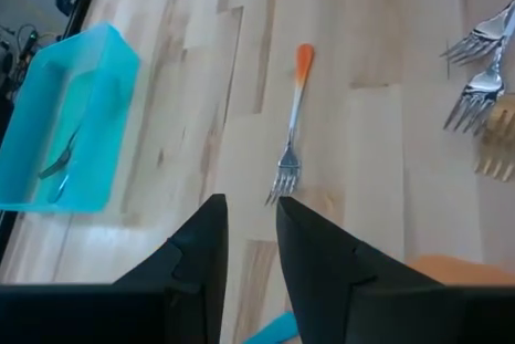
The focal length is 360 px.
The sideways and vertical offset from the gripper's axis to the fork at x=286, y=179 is 5.0cm to the right and 8.3cm down.
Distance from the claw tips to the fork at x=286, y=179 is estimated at 22.3cm.
